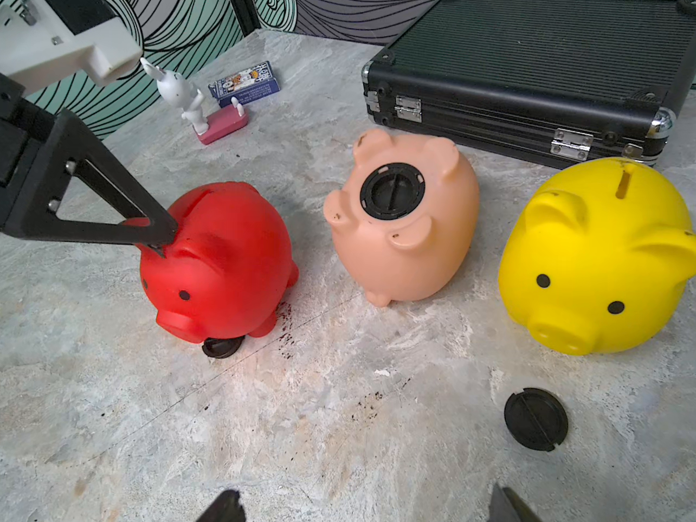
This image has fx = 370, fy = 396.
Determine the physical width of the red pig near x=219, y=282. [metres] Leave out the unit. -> 0.085
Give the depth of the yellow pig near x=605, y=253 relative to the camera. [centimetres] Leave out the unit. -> 19.0
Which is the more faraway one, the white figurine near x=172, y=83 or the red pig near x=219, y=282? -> white figurine
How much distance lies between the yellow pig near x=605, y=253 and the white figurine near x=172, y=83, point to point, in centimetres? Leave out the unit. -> 49.4
